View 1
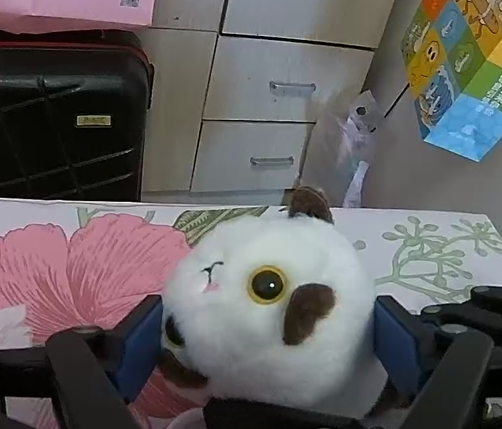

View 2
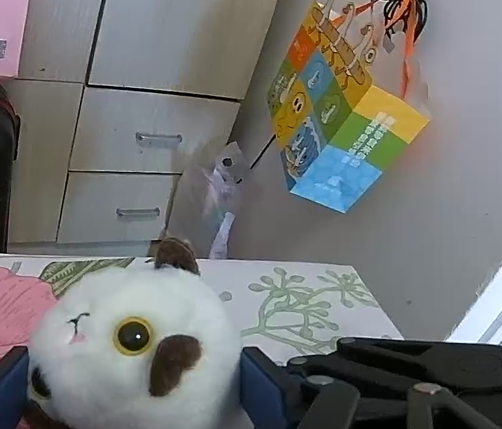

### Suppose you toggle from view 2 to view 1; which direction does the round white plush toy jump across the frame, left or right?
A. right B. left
A

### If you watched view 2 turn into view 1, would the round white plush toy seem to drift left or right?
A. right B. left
A

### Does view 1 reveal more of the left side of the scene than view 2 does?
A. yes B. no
A

